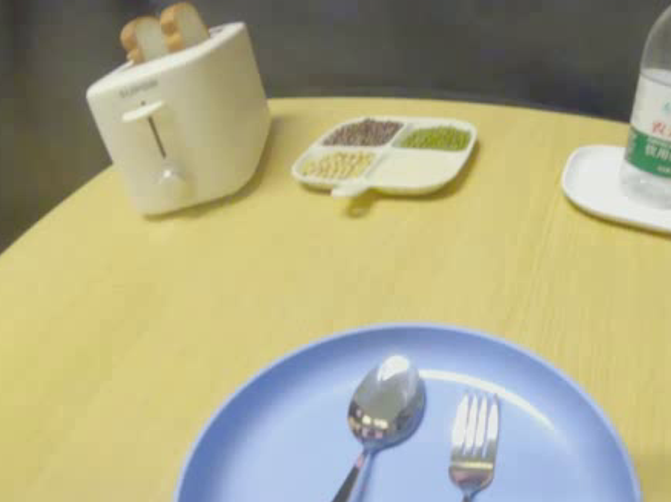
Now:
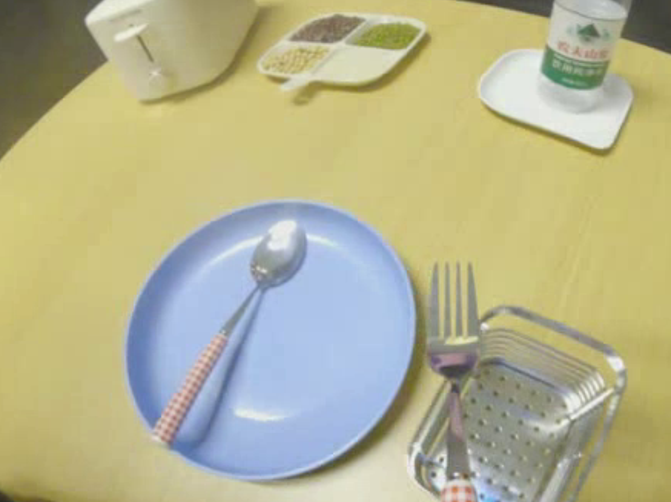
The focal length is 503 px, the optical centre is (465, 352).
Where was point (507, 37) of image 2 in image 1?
[560, 138]
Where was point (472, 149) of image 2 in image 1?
[581, 253]
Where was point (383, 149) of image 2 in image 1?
[477, 260]
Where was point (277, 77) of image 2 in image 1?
[319, 185]
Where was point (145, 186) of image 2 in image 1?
[166, 314]
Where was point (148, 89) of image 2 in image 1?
[157, 198]
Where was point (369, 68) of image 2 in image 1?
[431, 171]
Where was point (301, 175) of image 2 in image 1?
[381, 298]
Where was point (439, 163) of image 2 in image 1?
[552, 271]
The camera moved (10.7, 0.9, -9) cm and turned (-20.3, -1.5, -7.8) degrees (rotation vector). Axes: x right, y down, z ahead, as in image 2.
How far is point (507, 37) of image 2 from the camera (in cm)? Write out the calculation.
Match in image 1: (560, 138)
Lens distortion: too large to triangulate
Depth ≈ 45.6 cm
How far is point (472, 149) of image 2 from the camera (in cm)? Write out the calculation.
Match in image 1: (581, 253)
Lens distortion: too large to triangulate
Depth ≈ 39.7 cm
